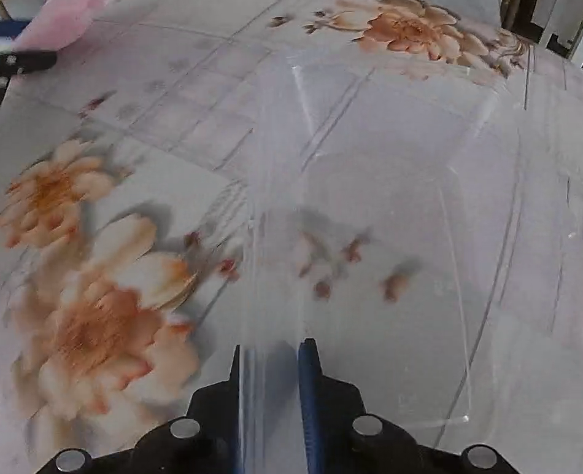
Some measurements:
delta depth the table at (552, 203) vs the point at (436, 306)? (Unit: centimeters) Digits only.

2.6

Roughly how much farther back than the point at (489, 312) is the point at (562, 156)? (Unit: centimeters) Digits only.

4.5

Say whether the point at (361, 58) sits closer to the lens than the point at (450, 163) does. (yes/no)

no

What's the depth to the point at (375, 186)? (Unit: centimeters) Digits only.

16.0

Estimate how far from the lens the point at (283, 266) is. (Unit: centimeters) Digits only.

14.1

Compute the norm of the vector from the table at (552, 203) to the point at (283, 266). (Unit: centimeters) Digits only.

14.1

